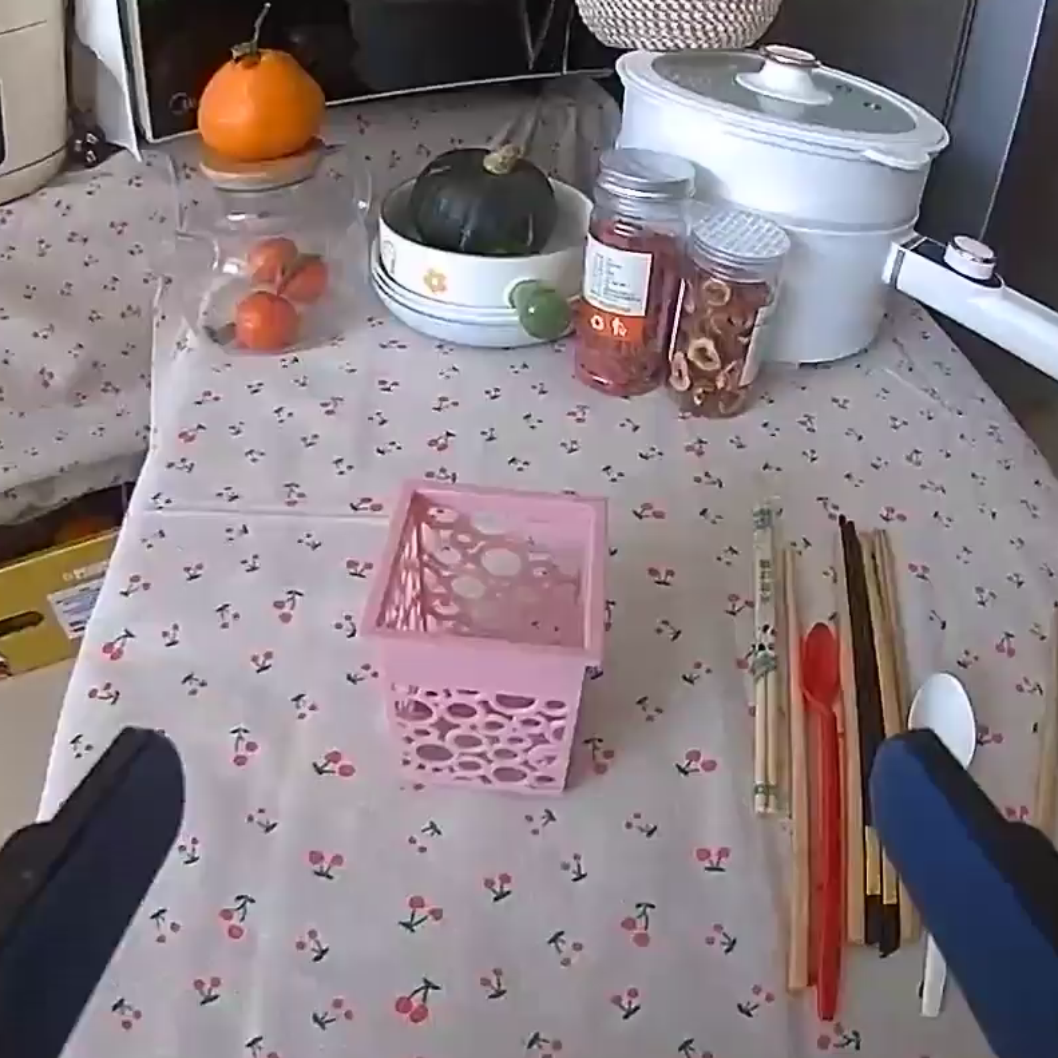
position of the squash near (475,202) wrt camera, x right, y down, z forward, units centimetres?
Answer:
(-3.1, -19.3, 50.2)
